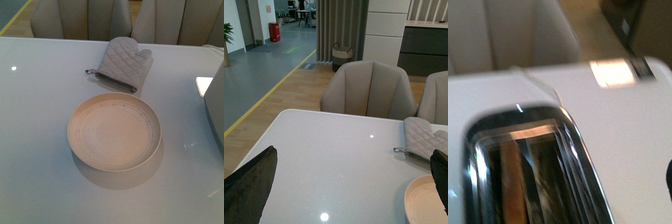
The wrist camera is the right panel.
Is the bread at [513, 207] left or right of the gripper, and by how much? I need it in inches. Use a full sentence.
The left/right gap between the gripper fingers and the bread at [513, 207] measures 1.2 in to the left.
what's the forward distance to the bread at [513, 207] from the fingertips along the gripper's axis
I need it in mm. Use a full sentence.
Along where the gripper points, the separation between its tips and the bread at [513, 207] is 107 mm.
